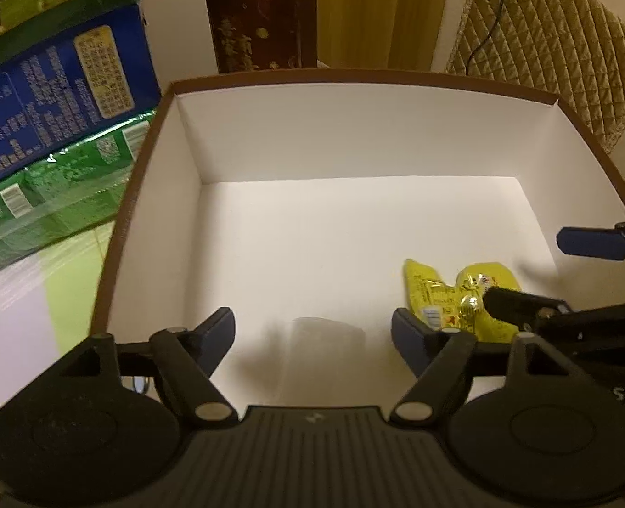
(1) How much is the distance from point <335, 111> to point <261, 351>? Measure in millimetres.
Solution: 188 mm
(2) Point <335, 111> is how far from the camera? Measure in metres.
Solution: 0.250 m
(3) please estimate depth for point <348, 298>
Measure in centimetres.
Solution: 25.6 cm
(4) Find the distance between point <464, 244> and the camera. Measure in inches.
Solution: 11.1 in
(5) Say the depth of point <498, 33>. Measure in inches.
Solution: 20.2 in
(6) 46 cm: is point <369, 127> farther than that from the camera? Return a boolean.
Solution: False
